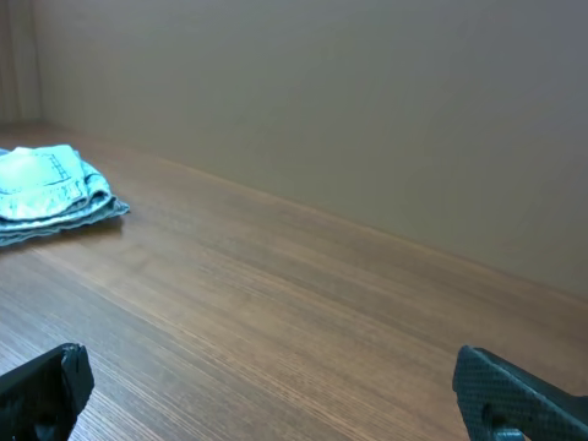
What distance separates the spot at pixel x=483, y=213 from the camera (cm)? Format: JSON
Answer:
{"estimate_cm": 57.0}
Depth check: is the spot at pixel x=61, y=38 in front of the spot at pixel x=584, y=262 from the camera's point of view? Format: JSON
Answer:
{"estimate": false}
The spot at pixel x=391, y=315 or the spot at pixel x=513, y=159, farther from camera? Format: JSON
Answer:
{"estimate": "spot at pixel x=513, y=159"}
